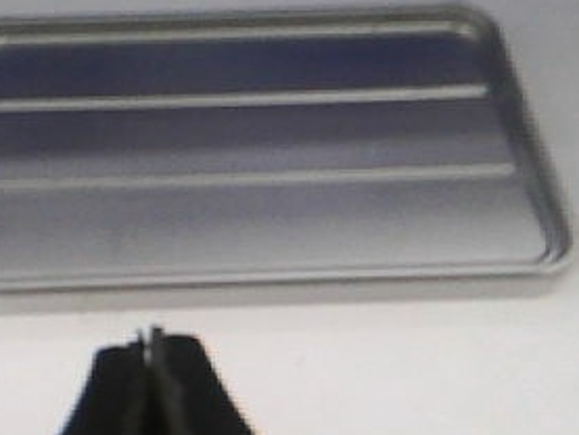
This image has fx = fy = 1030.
pixel (554, 256) z-depth = 0.408 m
pixel (389, 404) z-depth = 0.369 m
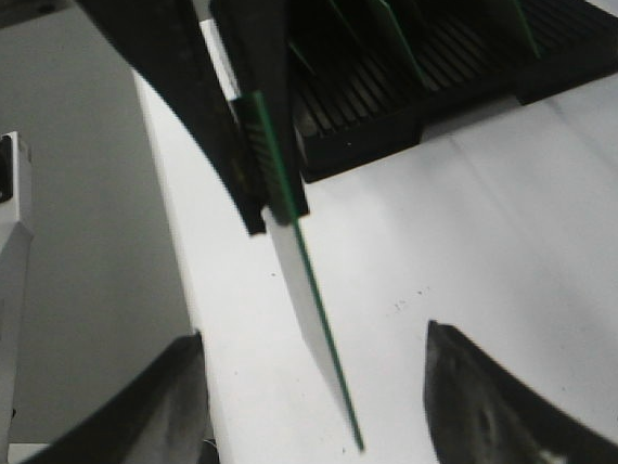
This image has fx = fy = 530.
pixel (454, 411) z-depth = 0.095 m
pixel (429, 452) z-depth = 0.278 m
